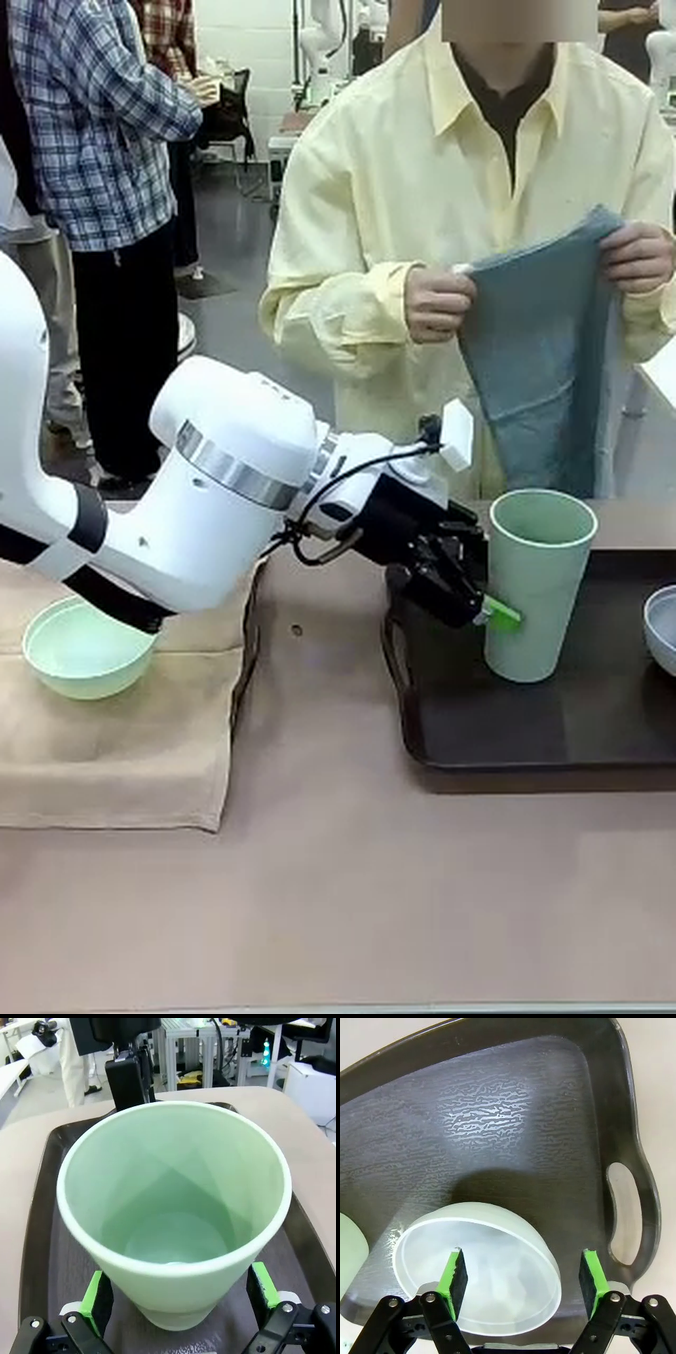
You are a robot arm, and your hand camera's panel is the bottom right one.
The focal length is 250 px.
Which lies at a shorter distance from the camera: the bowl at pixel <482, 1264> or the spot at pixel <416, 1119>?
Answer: Going with the spot at pixel <416, 1119>.
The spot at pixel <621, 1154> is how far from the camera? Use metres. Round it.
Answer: The spot at pixel <621, 1154> sits about 0.14 m away.
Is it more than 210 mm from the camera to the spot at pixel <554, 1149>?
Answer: Nope.
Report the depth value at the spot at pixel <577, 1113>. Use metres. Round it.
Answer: Close to 0.15 m.
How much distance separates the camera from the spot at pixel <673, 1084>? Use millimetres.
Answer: I'd say 132 mm.
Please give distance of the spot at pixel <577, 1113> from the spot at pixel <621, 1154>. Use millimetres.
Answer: roughly 36 mm
